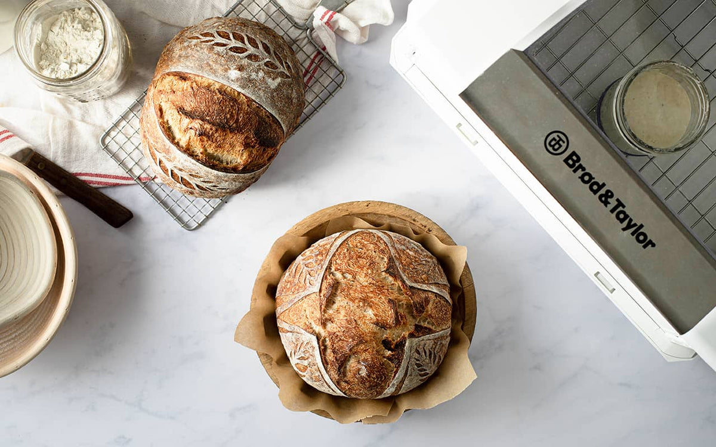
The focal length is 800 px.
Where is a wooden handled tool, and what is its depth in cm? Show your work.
Location: (75, 188)
Endpoints: (17, 152), (128, 221)
Span in the image = √((128 - 17)² + (221 - 152)²) = 131 px
Real span ≈ 16.1 cm
Depth = focal length × real span / span in the image = 800 × 16.1 / 131 = 98.3 cm
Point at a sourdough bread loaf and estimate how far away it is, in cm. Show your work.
Location: (221, 106)
Endpoints: (178, 189), (264, 25)
Span in the image = √((264 - 178)² + (189 - 25)²) = 185 px
Real span ≈ 20.6 cm
Depth = focal length × real span / span in the image = 800 × 20.6 / 185 = 89.1 cm
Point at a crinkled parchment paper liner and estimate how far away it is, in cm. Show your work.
Location: (275, 354)
Endpoints: (237, 328), (473, 303)
Span in the image = √((473 - 237)² + (328 - 303)²) = 237 px
Real span ≈ 27.0 cm
Depth = focal length × real span / span in the image = 800 × 27.0 / 237 = 91.1 cm
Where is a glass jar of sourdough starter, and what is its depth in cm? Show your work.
Location: (655, 109)
Endpoints: (599, 124), (708, 96)
Span in the image = √((708 - 599)² + (124 - 96)²) = 113 px
Real span ≈ 9.9 cm
Depth = focal length × real span / span in the image = 800 × 9.9 / 113 = 70.1 cm
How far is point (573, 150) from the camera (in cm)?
71.8
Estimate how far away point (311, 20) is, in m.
0.989
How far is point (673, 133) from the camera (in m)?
0.701
